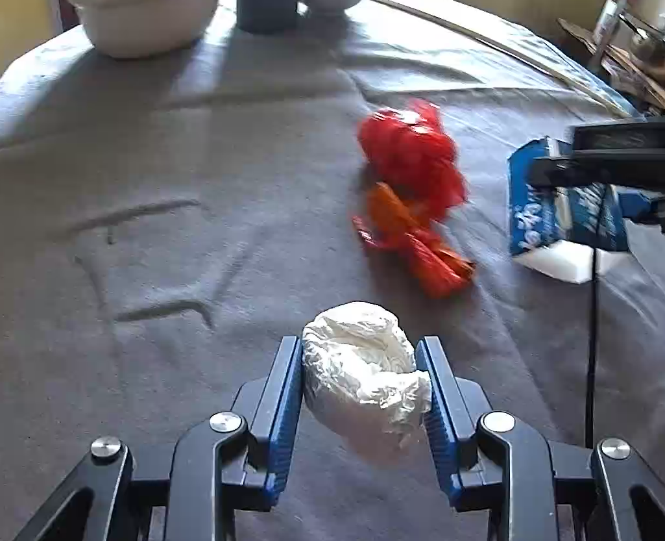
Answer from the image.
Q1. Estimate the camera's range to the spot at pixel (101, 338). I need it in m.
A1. 0.176 meters.

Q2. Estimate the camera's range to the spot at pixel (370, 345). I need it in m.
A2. 0.122 meters.

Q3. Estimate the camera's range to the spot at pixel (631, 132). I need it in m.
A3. 0.134 meters.

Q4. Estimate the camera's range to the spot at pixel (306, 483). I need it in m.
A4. 0.154 meters.

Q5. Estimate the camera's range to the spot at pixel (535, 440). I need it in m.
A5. 0.071 meters.

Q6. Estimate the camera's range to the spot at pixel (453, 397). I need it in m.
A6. 0.090 meters.

